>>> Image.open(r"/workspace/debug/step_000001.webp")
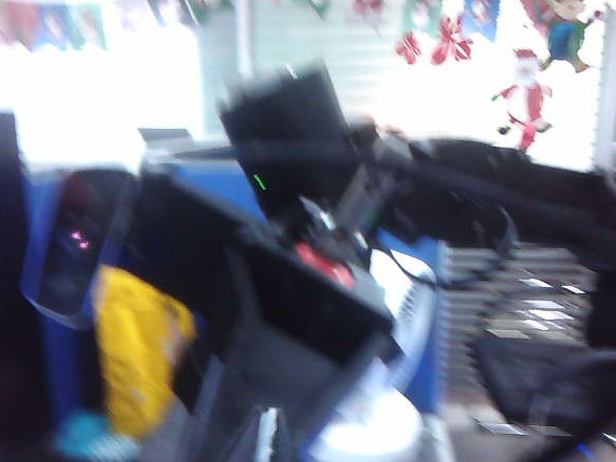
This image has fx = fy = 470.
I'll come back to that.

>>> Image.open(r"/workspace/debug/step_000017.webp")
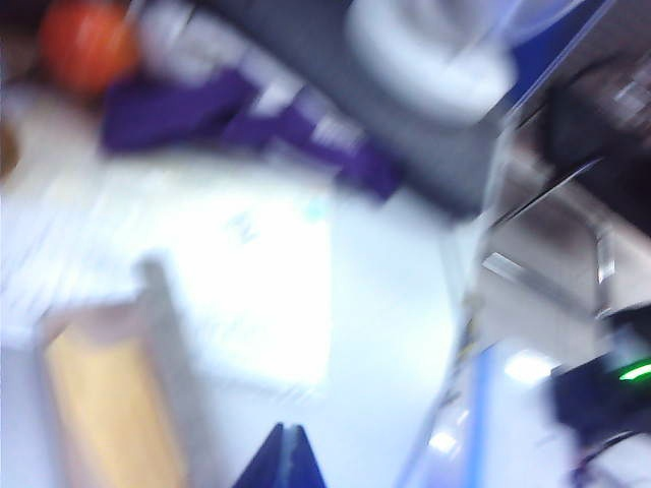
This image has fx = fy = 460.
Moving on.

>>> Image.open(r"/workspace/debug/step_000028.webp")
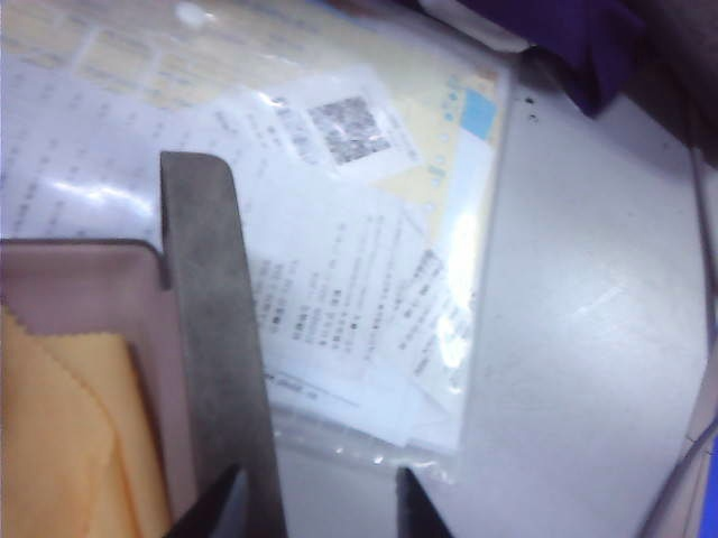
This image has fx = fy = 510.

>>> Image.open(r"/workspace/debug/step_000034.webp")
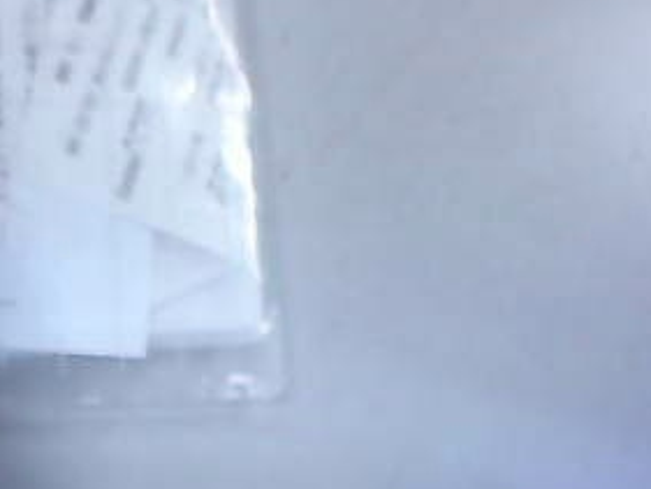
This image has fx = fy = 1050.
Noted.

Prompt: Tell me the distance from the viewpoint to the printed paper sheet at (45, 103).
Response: 0.18m

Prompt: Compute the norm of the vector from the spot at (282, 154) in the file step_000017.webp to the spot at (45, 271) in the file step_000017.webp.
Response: 0.21m

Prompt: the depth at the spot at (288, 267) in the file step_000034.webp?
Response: 0.19m

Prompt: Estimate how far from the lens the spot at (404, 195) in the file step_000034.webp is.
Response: 0.20m

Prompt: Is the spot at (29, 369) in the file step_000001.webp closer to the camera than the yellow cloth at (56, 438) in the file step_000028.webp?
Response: nope

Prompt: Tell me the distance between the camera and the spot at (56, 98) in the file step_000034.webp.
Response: 0.18m

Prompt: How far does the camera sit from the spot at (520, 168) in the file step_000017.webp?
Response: 1.85m

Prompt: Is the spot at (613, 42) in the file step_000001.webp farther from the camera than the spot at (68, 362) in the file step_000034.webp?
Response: yep

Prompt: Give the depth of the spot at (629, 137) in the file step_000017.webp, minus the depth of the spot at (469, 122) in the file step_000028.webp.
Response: 1.24m

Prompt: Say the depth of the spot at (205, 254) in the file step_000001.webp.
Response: 0.19m

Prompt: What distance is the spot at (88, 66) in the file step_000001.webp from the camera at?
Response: 2.04m

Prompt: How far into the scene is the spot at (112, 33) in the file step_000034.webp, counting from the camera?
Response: 0.19m

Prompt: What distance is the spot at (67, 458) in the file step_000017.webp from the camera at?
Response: 0.27m

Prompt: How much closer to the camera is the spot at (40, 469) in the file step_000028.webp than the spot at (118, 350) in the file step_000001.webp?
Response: 0.56m

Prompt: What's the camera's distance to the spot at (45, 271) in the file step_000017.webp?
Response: 0.31m

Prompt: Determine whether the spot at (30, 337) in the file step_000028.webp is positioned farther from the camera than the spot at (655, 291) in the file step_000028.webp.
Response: nope

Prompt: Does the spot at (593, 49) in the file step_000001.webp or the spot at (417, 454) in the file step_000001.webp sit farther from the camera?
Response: the spot at (593, 49) in the file step_000001.webp

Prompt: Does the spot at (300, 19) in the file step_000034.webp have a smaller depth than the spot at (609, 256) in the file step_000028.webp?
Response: yep

